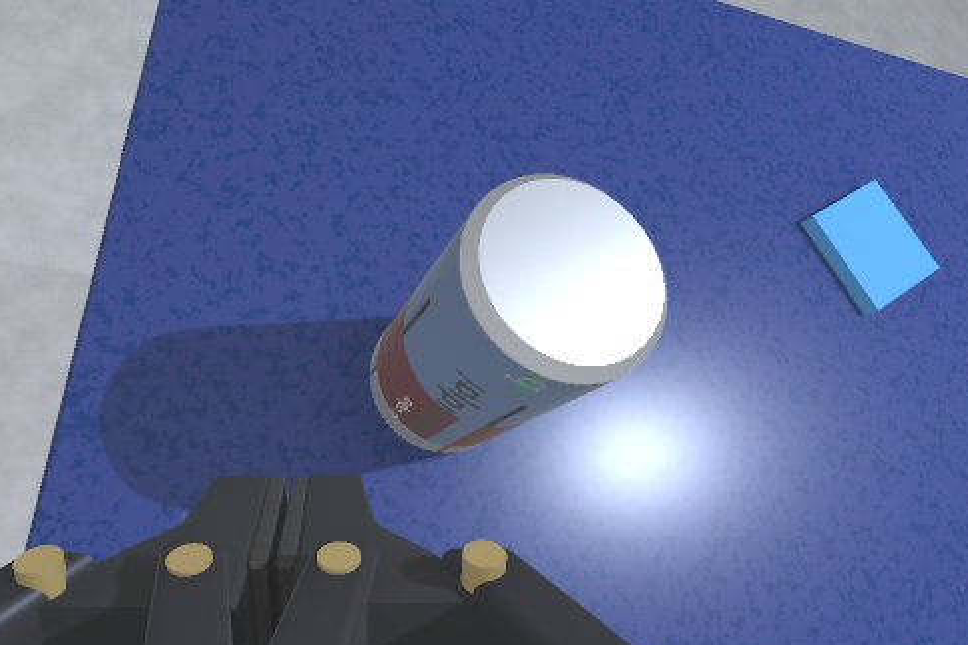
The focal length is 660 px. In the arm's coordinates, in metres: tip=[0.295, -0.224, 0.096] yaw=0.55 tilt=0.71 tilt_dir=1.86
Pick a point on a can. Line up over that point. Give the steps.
Can: at (520, 315)
Going straight down, the gripper lands at: (240, 553)
Error right in the picture ≈ 0.066 m
Error up in the picture ≈ 0.058 m
Picture right, in the arm's axes = (cos(yaw), sin(yaw)) = (cos(0.55), sin(0.55)) = (0.853, 0.523)
Picture up, in the arm's axes = (-sin(yaw), cos(yaw)) = (-0.523, 0.853)
Move = error right × picture right + error up × picture up = 0.066 × (0.853, 0.523) + 0.058 × (-0.523, 0.853) = (0.026, 0.084) m
Target = tip + move = (0.295, -0.224) + (0.026, 0.084) = (0.321, -0.140) m
Distance to move = √(0.026² + 0.084²) = 0.088 m
Lined up before the move (within 0.02 m)? 0.088 ≥ 0.02, so no
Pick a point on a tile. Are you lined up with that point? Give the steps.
Tile: at (871, 247)
Going straight down, the gripper lands at: (240, 553)
Error right in the picture ≈ 0.348 m
Error up in the picture ≈ 0.166 m
Picture right, in the arm's axes = (cos(yaw), sin(yaw)) = (cos(0.55), sin(0.55)) = (0.853, 0.523)
Picture up, in the arm's axes = (-sin(yaw), cos(yaw)) = (-0.523, 0.853)
Move = error right × picture right + error up × picture up = 0.348 × (0.853, 0.523) + 0.166 × (-0.523, 0.853) = (0.210, 0.324) m
Target = tip + move = (0.295, -0.224) + (0.210, 0.324) = (0.505, 0.100) m
Distance to move = √(0.210² + 0.324²) = 0.386 m
Lined up (within 0.02 m)? 0.386 ≥ 0.02, so no
